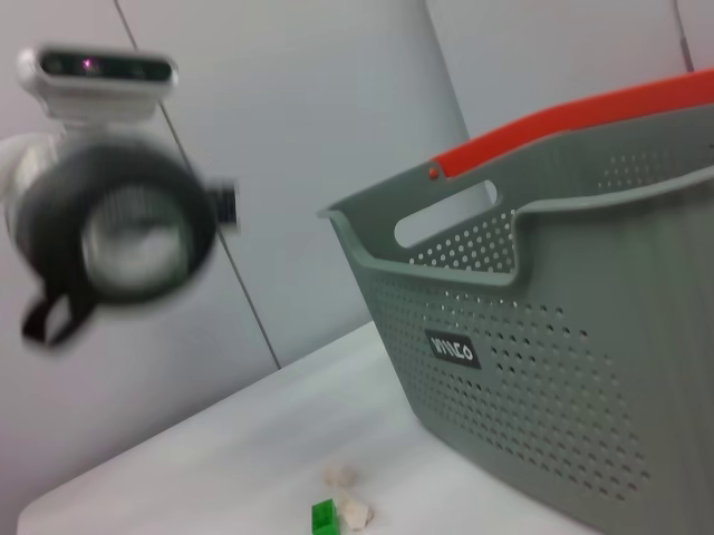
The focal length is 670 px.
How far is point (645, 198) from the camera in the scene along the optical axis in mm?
239

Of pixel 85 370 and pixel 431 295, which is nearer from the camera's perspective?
pixel 431 295

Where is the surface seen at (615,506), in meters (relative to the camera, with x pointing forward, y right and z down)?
(0.338, 0.125, 0.118)

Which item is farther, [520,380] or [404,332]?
[404,332]

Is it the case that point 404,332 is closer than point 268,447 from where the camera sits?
Yes

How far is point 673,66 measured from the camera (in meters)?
0.534

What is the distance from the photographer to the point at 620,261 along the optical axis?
260 millimetres

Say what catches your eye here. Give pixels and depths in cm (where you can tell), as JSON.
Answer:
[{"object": "teacup", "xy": [113, 233]}, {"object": "grey perforated storage bin", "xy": [536, 368], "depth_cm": 34.1}]

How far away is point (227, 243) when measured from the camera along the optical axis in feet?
2.643

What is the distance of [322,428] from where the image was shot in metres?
0.624

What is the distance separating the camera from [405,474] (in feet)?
1.638

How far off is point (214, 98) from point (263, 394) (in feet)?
1.127

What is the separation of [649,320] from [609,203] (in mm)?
52

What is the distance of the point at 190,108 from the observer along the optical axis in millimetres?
771

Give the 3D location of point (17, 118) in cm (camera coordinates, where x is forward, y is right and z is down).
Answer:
(70.5, -35.8, -15.6)

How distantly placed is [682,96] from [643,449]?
0.307 meters

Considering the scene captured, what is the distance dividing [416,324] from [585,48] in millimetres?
339

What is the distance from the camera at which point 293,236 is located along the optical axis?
0.837m
